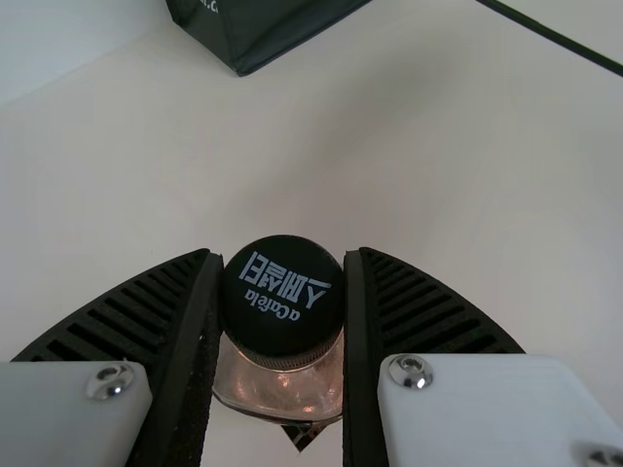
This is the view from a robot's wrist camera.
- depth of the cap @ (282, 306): 11 centimeters
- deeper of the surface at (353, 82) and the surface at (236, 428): the surface at (353, 82)
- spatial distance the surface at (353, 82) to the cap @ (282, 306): 33 centimeters
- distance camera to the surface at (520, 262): 29 centimeters
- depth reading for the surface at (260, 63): 40 centimeters
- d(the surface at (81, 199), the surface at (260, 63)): 22 centimeters
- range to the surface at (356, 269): 11 centimeters
